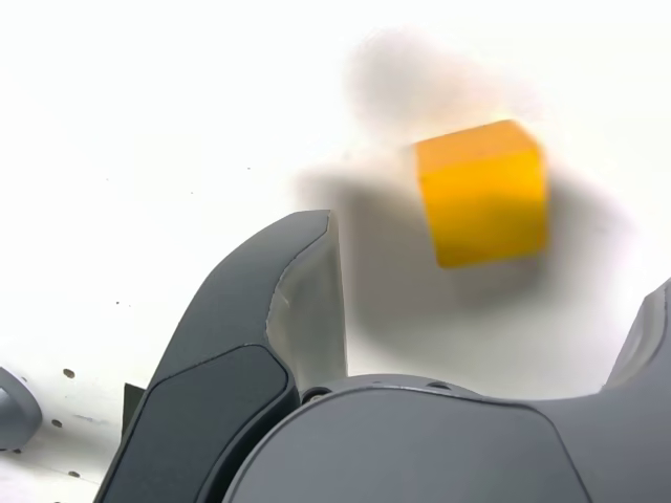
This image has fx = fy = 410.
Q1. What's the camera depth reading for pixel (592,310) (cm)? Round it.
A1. The z-distance from the camera to pixel (592,310) is 20 cm.

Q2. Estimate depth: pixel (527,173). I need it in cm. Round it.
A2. The z-distance from the camera to pixel (527,173) is 13 cm.

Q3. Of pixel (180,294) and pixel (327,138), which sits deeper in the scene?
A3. In terms of distance to the camera, between pixel (180,294) and pixel (327,138) the larger belongs to pixel (180,294).

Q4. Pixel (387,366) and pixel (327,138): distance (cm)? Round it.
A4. The real-world distance between pixel (387,366) and pixel (327,138) is approximately 14 cm.

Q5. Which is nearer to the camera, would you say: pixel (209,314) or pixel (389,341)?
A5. Comparing pixel (209,314) and pixel (389,341), the smaller distance from the camera belongs to pixel (209,314).

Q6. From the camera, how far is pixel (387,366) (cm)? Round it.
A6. Measured from the camera, pixel (387,366) is 24 cm away.

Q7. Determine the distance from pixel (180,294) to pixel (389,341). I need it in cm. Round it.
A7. The straight-line distance between pixel (180,294) and pixel (389,341) is 12 cm.

